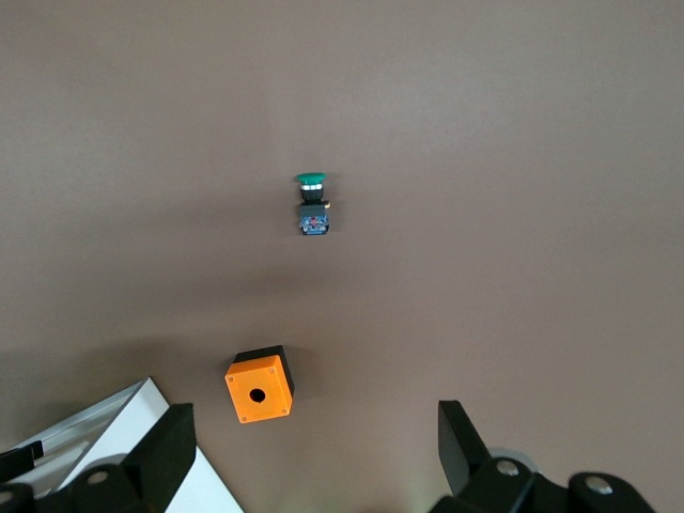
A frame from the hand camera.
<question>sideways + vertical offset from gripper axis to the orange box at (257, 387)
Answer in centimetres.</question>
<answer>left by 10.5 centimeters, down by 16.3 centimeters</answer>
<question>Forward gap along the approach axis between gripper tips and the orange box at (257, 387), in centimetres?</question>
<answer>38.6 centimeters</answer>
